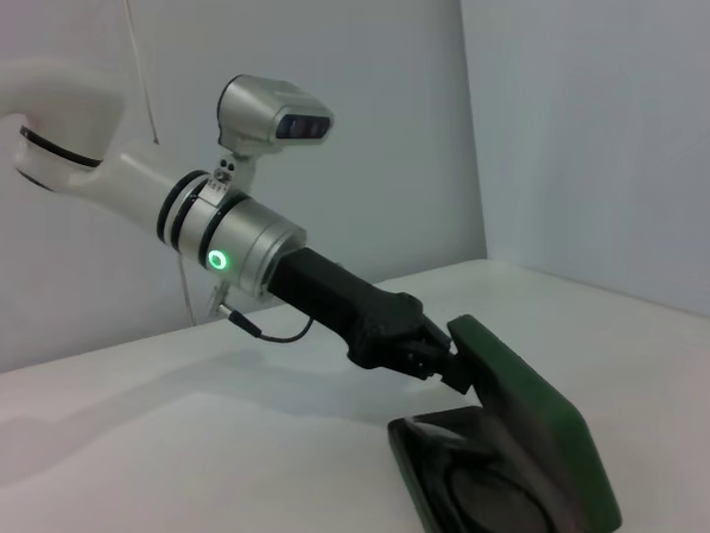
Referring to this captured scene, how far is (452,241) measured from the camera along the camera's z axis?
932mm

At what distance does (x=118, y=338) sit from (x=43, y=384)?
0.113m

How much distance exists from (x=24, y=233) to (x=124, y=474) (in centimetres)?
33.0

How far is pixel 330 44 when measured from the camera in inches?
31.29

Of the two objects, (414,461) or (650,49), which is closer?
(414,461)

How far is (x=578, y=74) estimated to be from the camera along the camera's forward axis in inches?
26.61

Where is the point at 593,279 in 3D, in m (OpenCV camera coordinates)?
(0.242, 0.013, 0.736)

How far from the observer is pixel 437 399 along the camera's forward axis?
0.550 m

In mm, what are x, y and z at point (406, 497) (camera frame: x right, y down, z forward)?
(31, 137, 428)

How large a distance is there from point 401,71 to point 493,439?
52.1 centimetres

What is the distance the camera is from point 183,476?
0.483 meters

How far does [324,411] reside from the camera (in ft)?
1.818

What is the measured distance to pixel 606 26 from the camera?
0.626 m

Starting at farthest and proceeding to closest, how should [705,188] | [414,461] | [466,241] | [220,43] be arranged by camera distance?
[466,241]
[220,43]
[705,188]
[414,461]

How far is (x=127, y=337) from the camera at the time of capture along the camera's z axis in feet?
2.581

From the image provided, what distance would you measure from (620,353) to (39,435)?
1.543 feet

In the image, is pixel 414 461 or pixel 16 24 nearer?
pixel 414 461
